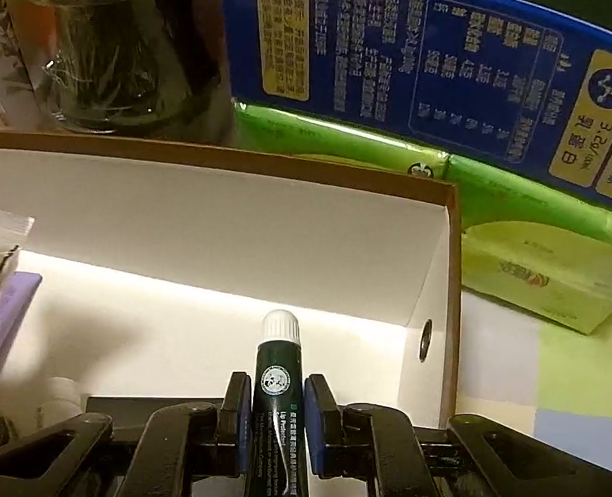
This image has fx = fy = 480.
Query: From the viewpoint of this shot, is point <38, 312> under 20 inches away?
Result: yes
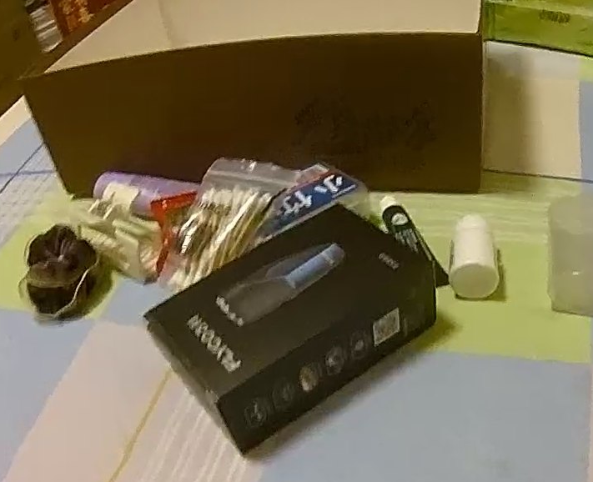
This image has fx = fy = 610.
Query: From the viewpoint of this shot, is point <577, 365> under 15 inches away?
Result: yes
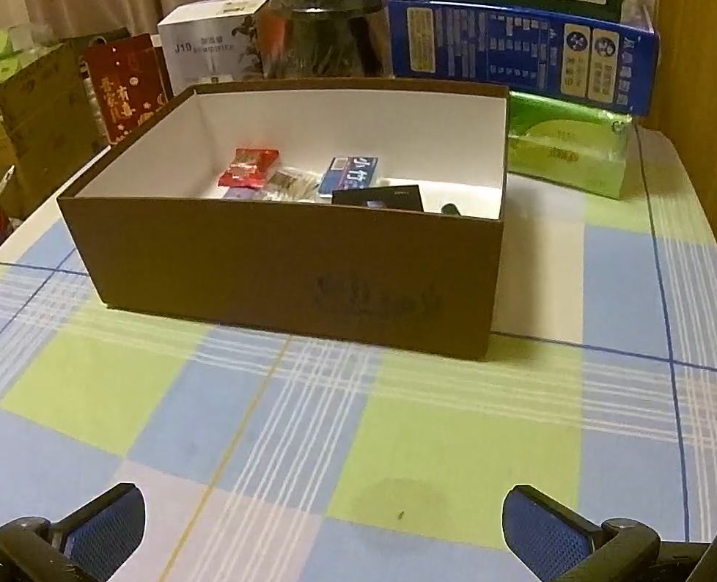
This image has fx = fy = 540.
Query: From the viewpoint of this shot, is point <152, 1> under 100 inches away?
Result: yes
